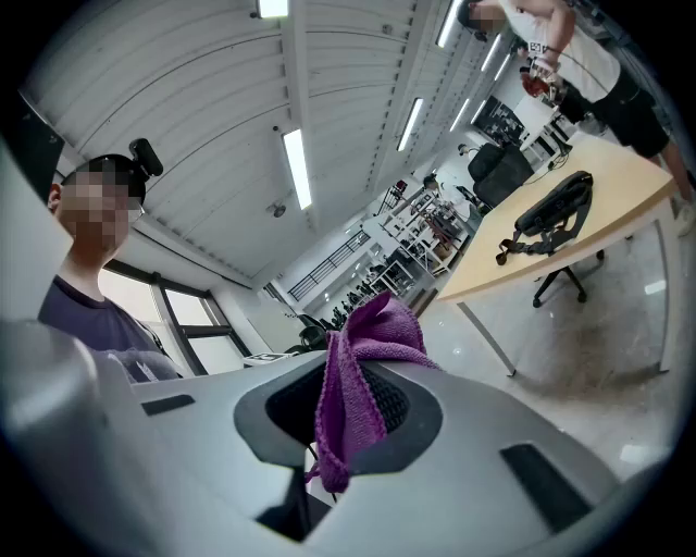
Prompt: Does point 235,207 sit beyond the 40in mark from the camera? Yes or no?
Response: yes

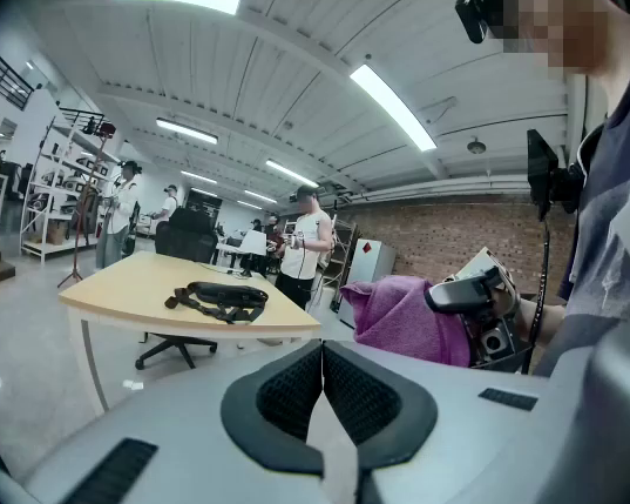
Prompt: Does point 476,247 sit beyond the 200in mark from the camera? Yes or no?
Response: no

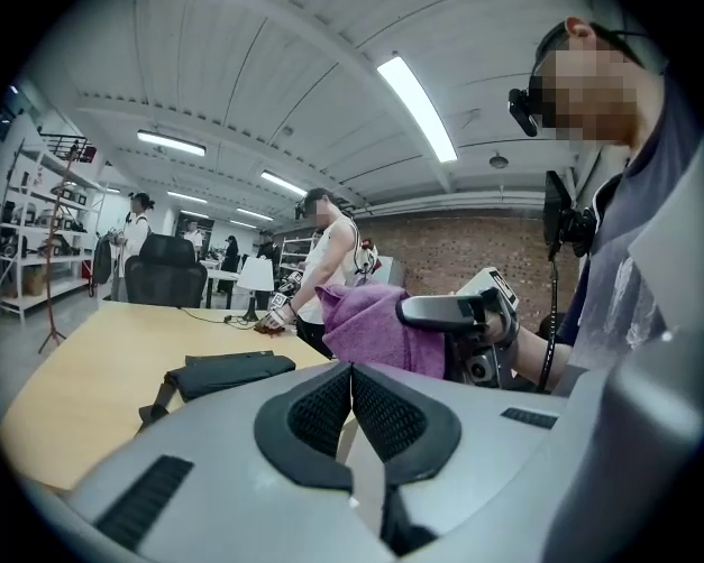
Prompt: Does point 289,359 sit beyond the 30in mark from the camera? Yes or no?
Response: no

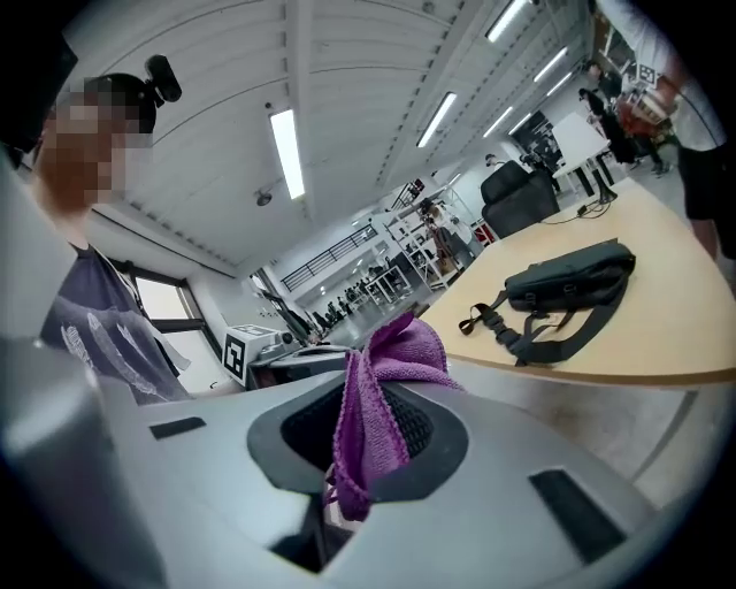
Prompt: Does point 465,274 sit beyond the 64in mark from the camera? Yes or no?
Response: no

